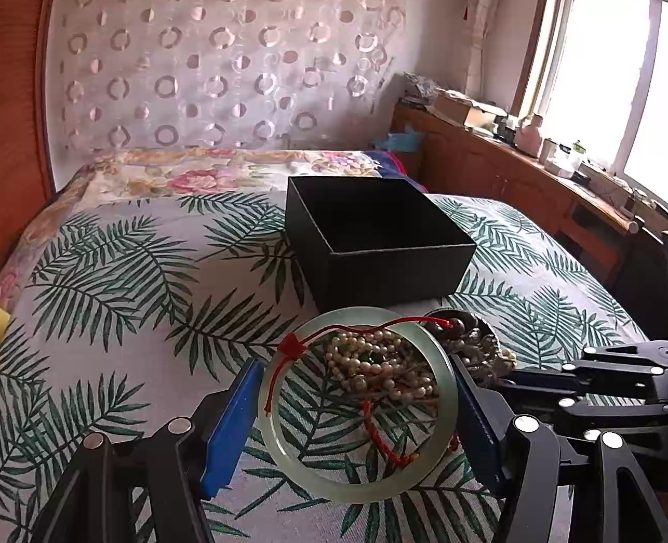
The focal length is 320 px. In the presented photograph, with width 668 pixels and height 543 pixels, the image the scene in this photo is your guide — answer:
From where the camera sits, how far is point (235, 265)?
26.4cm

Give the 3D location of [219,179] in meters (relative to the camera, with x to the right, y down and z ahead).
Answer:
(-0.417, -0.336, 1.081)

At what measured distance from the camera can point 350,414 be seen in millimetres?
173

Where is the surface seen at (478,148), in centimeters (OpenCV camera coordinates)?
(76.1, -66.6, 149.7)

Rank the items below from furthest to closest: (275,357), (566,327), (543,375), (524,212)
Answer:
(524,212) > (566,327) > (543,375) > (275,357)

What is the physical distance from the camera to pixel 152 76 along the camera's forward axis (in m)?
1.428

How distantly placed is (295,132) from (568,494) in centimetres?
221.3

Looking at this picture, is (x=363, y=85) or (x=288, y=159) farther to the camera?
(x=363, y=85)

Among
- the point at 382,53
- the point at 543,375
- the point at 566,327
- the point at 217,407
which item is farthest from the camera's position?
the point at 382,53

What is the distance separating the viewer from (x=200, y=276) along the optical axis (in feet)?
0.806

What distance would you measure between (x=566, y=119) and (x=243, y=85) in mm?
1989

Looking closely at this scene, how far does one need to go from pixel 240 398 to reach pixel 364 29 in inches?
89.40

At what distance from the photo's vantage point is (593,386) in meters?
0.135

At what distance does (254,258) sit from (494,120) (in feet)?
6.224

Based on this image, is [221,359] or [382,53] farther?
[382,53]

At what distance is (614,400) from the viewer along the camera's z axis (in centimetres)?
18.8

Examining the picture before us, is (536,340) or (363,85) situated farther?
(363,85)

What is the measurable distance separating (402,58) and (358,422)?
7.819ft

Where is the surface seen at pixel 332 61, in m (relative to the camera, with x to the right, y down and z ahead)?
(-0.032, -1.364, 1.757)

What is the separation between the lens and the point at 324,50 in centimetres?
169.9

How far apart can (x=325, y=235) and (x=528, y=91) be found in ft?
6.626

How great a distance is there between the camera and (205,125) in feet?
5.783

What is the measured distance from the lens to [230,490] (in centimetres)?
12.6
